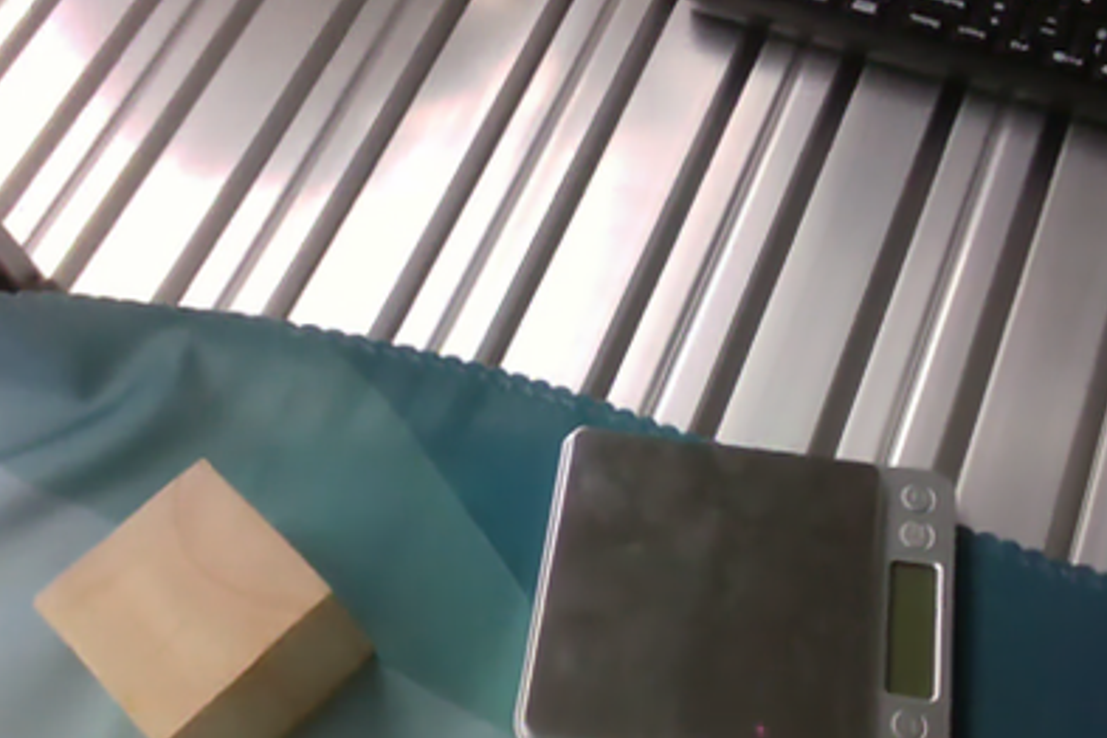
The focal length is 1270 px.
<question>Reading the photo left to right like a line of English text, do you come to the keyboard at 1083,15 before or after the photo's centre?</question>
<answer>after</answer>
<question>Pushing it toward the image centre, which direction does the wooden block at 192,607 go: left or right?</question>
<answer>right</answer>
